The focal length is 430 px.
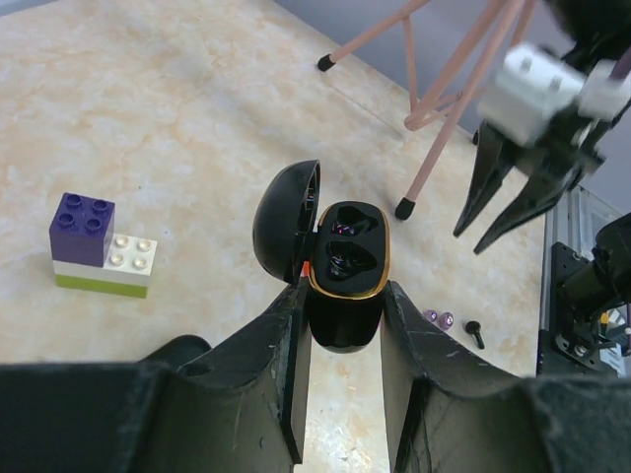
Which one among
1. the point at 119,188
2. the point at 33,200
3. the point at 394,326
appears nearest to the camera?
the point at 394,326

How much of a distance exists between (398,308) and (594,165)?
22.9 centimetres

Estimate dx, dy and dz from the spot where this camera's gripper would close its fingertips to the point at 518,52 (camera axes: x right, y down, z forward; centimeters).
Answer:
(10.0, -12.0, 7.5)

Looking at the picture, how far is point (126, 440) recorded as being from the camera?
0.105 feet

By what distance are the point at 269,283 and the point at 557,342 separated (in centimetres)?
35.5

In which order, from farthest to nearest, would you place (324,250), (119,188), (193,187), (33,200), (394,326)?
1. (193,187)
2. (119,188)
3. (33,200)
4. (324,250)
5. (394,326)

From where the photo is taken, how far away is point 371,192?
536 millimetres

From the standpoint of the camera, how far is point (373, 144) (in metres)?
0.598

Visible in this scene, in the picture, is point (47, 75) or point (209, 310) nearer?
point (209, 310)

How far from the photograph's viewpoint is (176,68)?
535 mm

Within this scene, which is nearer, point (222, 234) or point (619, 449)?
point (619, 449)

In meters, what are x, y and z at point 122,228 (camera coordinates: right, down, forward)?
(-0.168, -0.007, 0.384)

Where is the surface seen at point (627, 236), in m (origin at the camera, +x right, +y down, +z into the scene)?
(0.359, -0.001, 0.463)

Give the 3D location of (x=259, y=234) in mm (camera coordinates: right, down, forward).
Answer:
(-14, -1, 114)

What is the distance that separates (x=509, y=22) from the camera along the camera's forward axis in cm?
44.5

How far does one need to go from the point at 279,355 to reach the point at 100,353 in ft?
0.944

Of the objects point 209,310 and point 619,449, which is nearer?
point 619,449

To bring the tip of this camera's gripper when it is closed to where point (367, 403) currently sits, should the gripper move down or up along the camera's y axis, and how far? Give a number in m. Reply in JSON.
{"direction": "down", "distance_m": 0.128}

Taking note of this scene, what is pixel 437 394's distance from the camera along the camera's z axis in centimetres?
5.4

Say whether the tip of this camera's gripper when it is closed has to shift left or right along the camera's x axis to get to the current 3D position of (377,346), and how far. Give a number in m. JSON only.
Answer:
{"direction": "right", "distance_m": 0.050}

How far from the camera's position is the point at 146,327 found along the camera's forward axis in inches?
13.50

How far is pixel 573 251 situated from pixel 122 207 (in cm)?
60.9

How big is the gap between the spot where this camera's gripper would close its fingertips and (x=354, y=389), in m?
0.255

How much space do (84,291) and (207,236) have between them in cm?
11.3

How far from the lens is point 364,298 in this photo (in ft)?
0.372

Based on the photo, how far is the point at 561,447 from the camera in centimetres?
3.0

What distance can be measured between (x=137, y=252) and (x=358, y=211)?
24.4 centimetres
